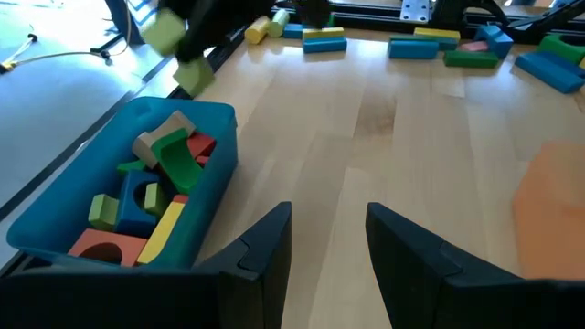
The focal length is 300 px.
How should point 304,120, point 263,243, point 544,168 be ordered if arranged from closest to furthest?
1. point 263,243
2. point 544,168
3. point 304,120

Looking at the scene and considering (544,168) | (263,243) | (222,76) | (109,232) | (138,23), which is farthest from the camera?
(138,23)

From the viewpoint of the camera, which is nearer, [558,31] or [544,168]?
[544,168]

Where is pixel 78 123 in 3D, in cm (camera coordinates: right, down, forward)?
(-135.3, -27.4, 182.5)

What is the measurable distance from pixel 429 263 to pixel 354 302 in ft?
0.643

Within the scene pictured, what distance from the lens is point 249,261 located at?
0.063 m

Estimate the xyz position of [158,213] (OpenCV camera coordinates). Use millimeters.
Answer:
(-127, 42, 274)

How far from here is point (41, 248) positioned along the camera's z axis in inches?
9.17

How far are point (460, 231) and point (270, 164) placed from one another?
0.674ft

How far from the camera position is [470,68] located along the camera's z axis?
46.2 centimetres

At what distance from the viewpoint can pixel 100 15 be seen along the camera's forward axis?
296.3 cm

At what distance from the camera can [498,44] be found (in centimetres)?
45.9

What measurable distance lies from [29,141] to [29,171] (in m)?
0.287

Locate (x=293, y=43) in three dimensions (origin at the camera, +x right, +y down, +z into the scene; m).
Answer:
(-0.002, -0.226, 0.538)

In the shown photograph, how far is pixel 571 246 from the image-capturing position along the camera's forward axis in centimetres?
20.4

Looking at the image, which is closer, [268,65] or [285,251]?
[285,251]

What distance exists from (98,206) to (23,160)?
188.9cm

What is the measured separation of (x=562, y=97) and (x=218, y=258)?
0.532m

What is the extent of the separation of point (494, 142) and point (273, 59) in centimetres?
34.8

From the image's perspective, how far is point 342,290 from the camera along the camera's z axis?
244mm

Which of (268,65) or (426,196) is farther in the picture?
(268,65)

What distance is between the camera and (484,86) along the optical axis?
43.1 centimetres

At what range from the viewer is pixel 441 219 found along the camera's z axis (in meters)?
0.286
